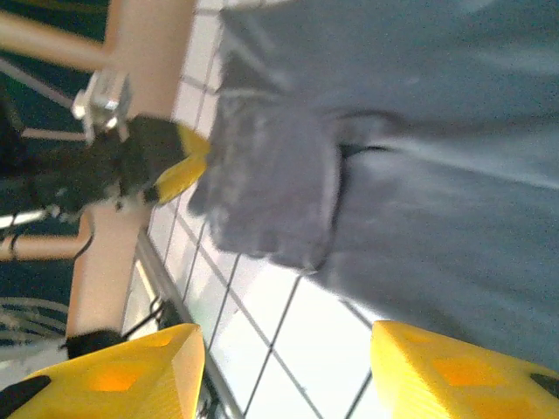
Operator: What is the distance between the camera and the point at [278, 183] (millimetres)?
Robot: 341 mm
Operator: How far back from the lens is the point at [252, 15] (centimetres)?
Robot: 37.7 cm
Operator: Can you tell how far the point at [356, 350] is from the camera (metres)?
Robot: 0.259 m
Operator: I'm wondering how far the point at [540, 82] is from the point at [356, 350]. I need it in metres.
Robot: 0.204 m
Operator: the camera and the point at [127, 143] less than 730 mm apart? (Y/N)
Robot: Y
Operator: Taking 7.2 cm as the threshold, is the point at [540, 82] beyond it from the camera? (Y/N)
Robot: Y
